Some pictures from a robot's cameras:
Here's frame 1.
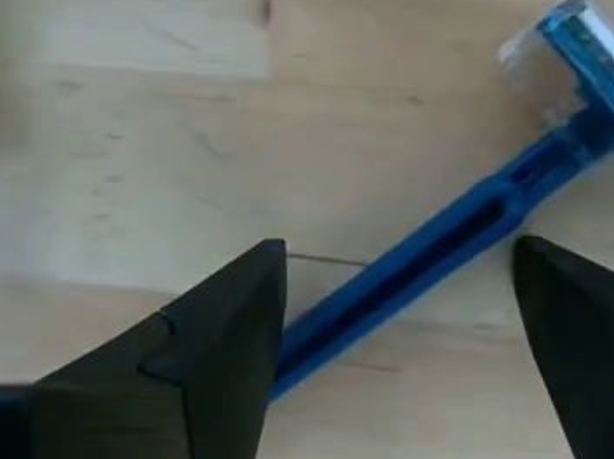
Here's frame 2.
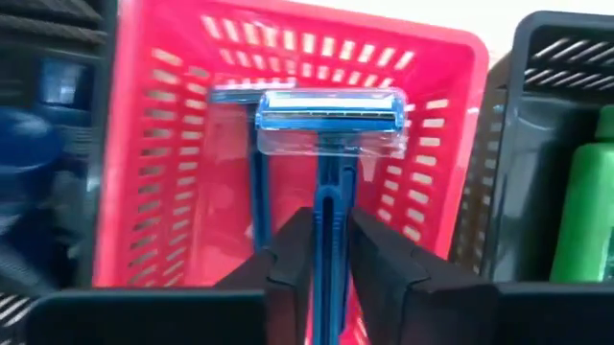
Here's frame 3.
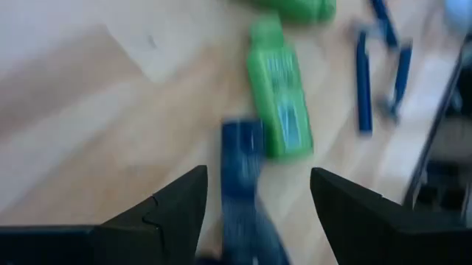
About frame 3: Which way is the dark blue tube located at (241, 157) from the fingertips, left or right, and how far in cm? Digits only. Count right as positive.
-0.8
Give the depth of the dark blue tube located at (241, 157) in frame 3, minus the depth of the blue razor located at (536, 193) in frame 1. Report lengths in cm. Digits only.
3.7
